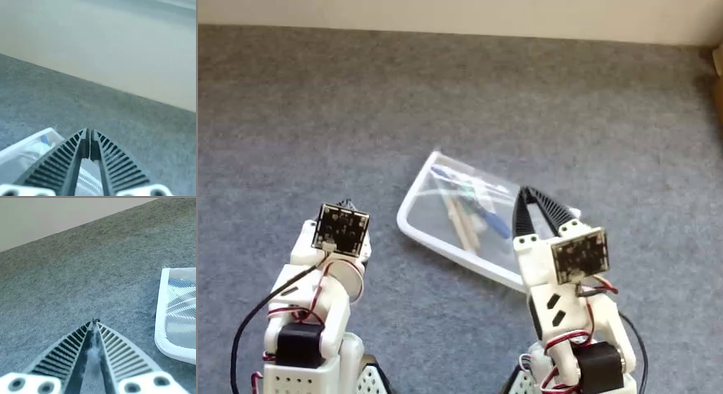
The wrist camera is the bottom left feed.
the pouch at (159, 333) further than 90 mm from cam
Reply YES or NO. YES
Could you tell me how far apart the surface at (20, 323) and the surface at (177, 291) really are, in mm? ~246 mm
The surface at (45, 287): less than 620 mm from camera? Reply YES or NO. YES
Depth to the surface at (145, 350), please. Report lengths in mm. Maybe 220 mm.
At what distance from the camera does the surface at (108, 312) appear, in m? Maybe 0.27 m.
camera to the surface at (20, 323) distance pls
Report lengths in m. About 0.30 m from the camera.
